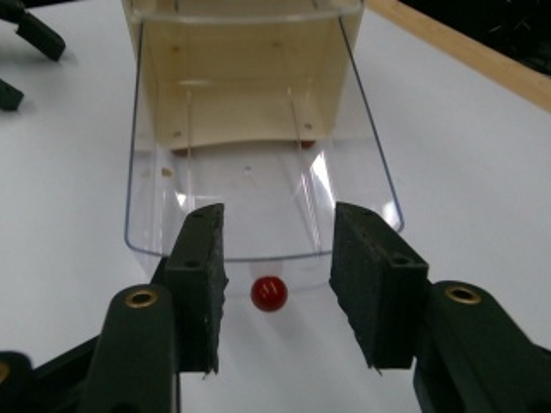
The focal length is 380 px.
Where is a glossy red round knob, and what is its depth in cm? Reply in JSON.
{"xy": [269, 291], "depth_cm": 16.7}
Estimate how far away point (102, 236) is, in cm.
22.9
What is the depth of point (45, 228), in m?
0.232
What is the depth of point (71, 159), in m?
0.271
